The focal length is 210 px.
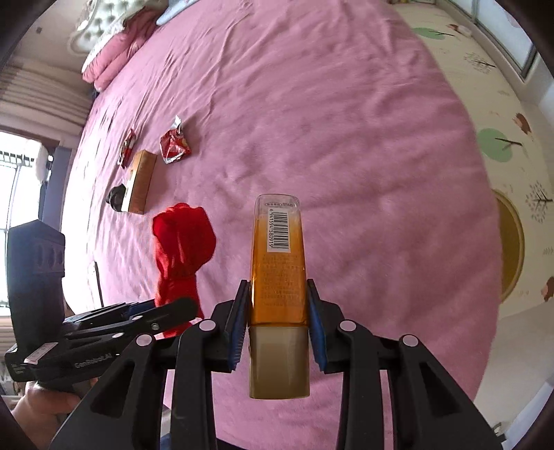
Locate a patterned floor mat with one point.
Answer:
(501,138)

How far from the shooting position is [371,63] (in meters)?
0.196

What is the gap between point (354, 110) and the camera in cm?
20.4

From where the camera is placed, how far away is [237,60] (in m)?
0.290

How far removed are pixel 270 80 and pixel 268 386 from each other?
34.2 cm

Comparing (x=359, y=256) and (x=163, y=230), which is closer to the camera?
(x=163, y=230)

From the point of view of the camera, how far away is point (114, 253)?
1.327ft

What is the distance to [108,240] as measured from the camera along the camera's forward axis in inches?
16.72

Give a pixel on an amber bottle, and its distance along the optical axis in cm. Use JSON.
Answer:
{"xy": [278, 262], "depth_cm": 10.8}

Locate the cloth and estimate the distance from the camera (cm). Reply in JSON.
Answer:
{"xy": [183, 242], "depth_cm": 13.4}

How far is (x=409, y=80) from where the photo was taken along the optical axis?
17.6 centimetres

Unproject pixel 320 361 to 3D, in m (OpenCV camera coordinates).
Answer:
(0.017, 0.048, 0.067)

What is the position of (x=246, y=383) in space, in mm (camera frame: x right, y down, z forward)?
(-38, 192, 220)

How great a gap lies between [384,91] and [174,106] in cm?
39.5

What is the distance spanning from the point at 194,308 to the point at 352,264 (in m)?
0.145

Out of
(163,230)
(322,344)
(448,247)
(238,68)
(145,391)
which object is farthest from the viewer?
(238,68)

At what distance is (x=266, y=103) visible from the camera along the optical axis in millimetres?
253

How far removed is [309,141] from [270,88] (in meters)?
0.118

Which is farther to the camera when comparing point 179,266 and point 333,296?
point 333,296

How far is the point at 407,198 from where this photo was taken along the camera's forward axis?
0.177m
